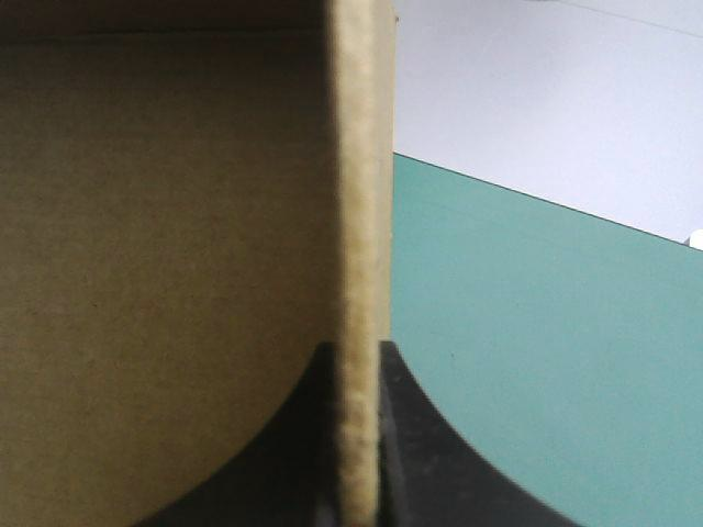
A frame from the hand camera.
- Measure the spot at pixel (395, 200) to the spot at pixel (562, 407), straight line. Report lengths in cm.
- 26.5 cm or so.
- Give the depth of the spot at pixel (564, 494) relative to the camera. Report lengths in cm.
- Close to 45.3 cm.
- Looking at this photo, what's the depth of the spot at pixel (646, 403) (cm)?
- Approximately 49.5 cm.
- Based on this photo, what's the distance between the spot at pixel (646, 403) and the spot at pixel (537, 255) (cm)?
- ~16.8 cm
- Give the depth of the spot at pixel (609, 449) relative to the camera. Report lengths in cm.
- Maybe 47.3 cm.
